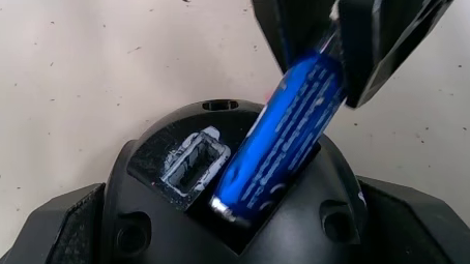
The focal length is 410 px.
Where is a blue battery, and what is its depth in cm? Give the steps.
Location: (309, 95)
Opposite edges: (229, 220), (332, 58)
Size in pixels = sqrt((332 - 229)^2 + (220 - 58)^2) = 192 px
Real size ≈ 3.9 cm
Distance from the camera = focal length * real size / size in pixels = 410 * 3.9 / 192 = 8.3 cm
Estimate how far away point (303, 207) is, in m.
0.079
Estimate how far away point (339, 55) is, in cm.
8.3
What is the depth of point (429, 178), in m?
0.107
